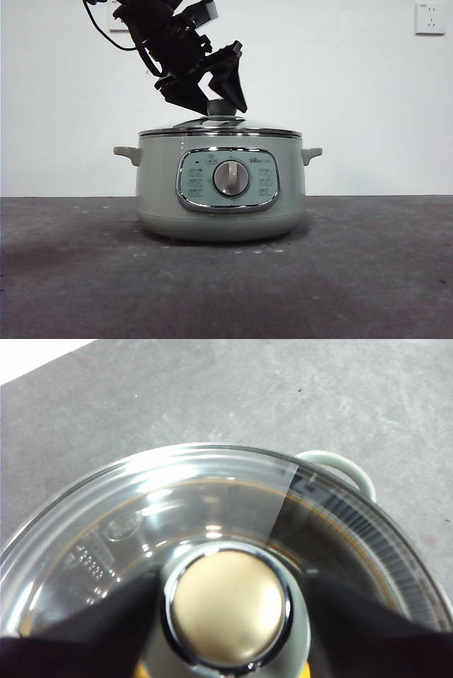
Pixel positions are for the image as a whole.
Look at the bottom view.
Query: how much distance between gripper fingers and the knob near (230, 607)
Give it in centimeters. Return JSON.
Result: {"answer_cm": 2.2}
